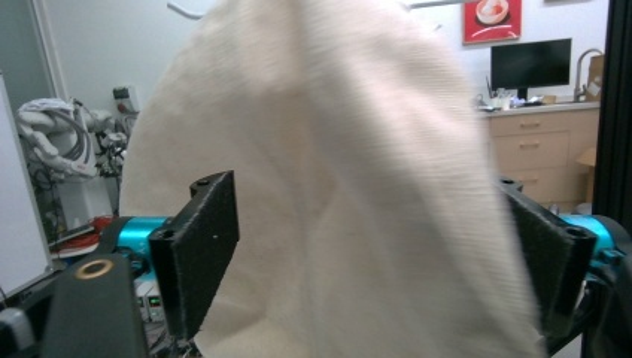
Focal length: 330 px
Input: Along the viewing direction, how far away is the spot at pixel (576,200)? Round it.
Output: Measured from the camera, the spot at pixel (576,200) is 2.3 m away.
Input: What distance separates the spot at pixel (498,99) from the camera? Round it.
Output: From where the picture was taken, the spot at pixel (498,99) is about 2.5 m away.
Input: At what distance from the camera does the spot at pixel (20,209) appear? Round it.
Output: In this image, the depth of the spot at pixel (20,209) is roughly 1.9 m.
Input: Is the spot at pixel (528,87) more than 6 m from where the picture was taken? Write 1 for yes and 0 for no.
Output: 0
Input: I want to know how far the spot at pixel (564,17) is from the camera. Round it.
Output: In camera coordinates, the spot at pixel (564,17) has a depth of 2.6 m.
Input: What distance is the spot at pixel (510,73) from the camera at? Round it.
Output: From the viewpoint of this photo, the spot at pixel (510,73) is 2.6 m away.
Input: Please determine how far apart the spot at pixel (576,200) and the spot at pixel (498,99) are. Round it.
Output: The direct distance between the spot at pixel (576,200) and the spot at pixel (498,99) works out to 0.9 m.
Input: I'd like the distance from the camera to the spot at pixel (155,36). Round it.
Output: The spot at pixel (155,36) appears at a camera distance of 2.9 m.
